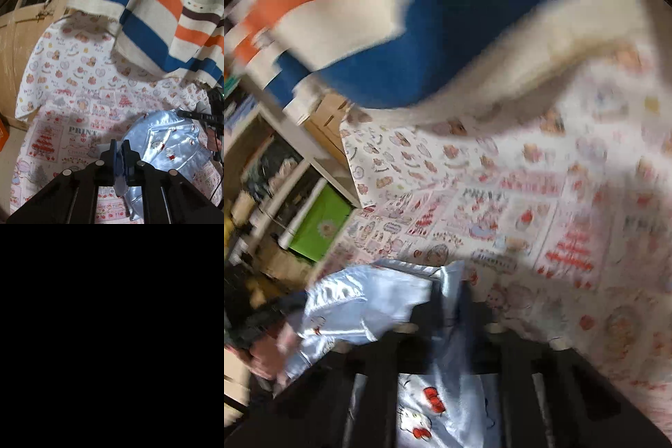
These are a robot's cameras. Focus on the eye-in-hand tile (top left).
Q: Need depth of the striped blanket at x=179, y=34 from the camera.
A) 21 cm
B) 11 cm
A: A) 21 cm
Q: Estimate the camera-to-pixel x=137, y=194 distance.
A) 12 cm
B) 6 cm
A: A) 12 cm
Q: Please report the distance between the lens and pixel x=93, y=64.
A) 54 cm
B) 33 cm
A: B) 33 cm
